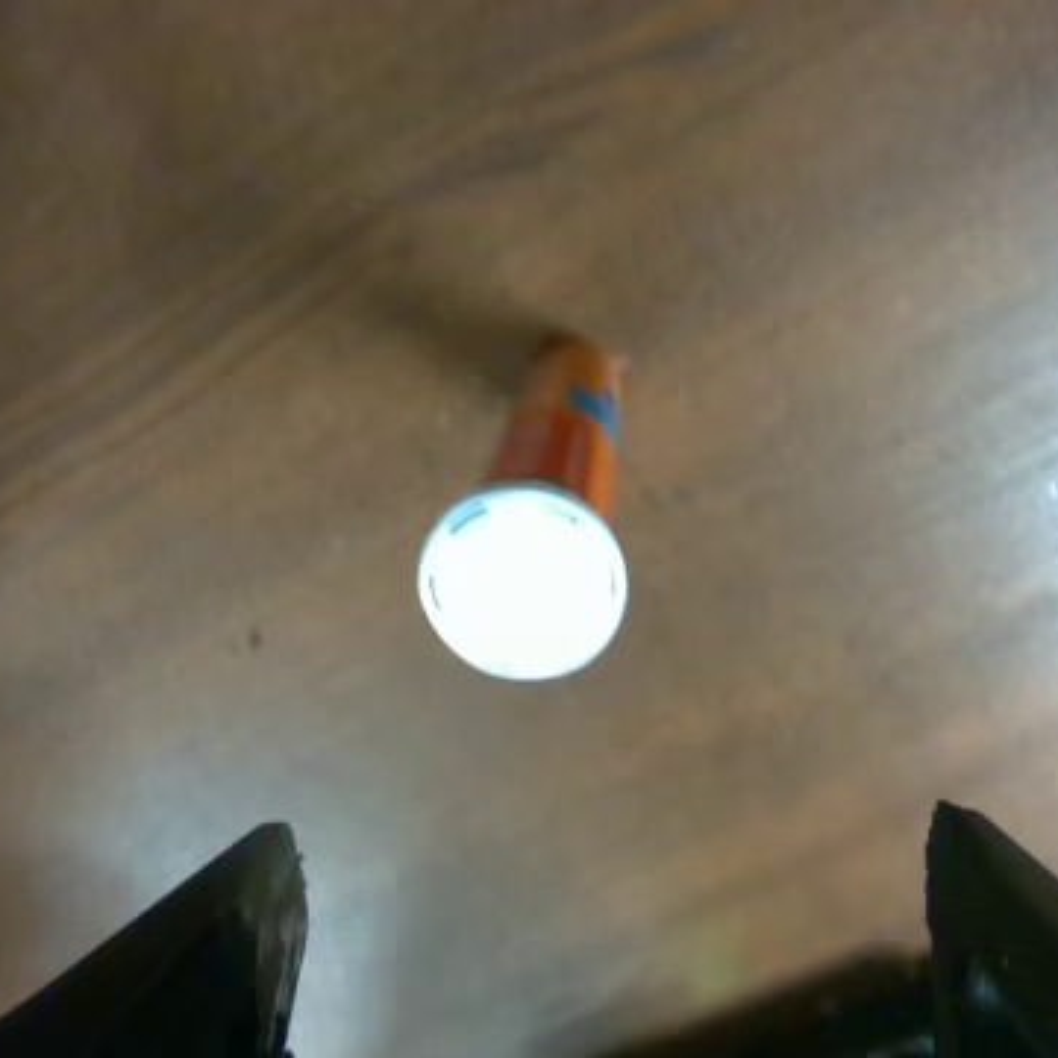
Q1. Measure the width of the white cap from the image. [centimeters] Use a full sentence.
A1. The estimated width of the white cap is 3.4 centimeters.

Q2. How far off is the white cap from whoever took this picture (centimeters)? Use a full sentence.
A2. From the lens, the white cap is about 16.0 centimeters away.

